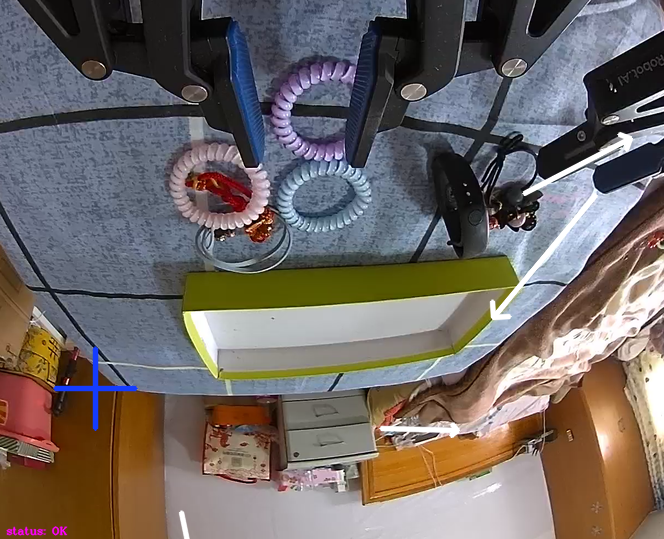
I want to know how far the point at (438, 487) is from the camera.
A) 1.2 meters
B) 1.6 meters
B) 1.6 meters
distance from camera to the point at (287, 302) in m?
0.2 meters
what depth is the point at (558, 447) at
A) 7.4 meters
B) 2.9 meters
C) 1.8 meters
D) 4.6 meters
C) 1.8 meters
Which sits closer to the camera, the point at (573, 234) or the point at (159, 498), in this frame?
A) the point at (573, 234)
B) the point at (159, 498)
A) the point at (573, 234)
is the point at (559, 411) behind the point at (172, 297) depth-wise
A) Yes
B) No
A) Yes
